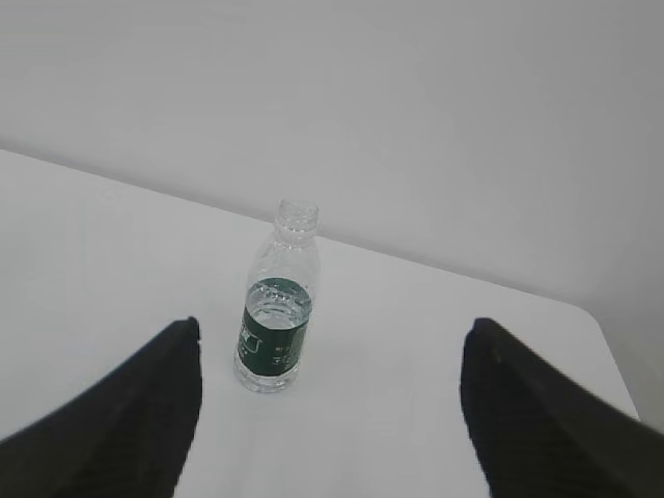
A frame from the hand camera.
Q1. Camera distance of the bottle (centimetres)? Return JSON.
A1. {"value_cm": 38.9}

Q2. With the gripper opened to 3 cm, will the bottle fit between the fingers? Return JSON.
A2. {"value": false}

